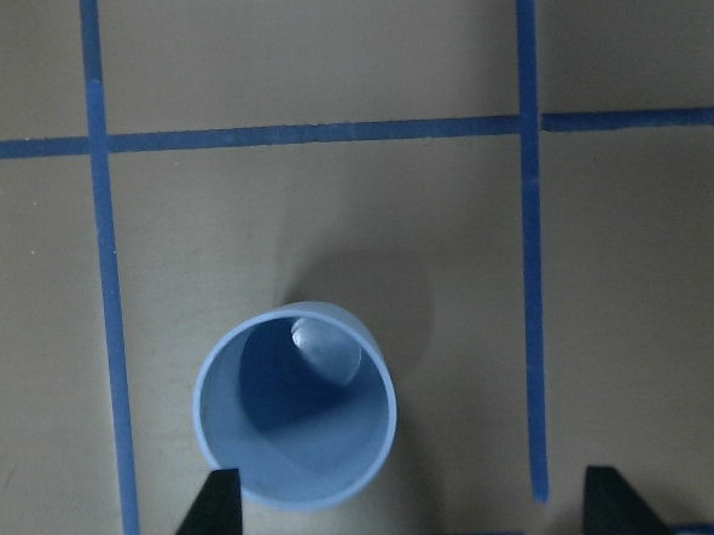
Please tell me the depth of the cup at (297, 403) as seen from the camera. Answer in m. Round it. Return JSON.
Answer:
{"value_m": 0.31}
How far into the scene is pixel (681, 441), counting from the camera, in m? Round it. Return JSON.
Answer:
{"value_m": 0.32}
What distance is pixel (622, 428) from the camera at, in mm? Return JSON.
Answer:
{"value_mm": 317}
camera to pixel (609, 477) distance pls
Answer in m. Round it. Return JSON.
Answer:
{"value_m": 0.13}
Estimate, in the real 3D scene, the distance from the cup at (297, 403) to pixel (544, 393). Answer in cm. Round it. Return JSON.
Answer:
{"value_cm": 14}
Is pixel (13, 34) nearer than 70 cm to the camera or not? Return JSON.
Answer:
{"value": true}
